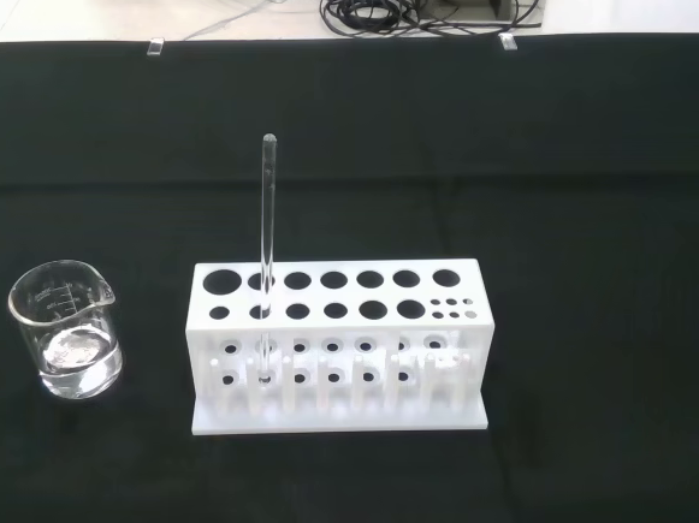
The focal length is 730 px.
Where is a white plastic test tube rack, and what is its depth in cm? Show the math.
Location: (381, 342)
Edge pixels: (189, 349), (490, 343)
Span in the image = sqrt((490 - 189)**2 + (349 - 343)**2) = 301 px
Real span ~ 22.6 cm
Distance = focal length * real span / span in the image = 730 * 22.6 / 301 = 54.8 cm
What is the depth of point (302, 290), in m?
0.567
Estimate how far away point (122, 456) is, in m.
0.559
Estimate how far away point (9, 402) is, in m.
0.595
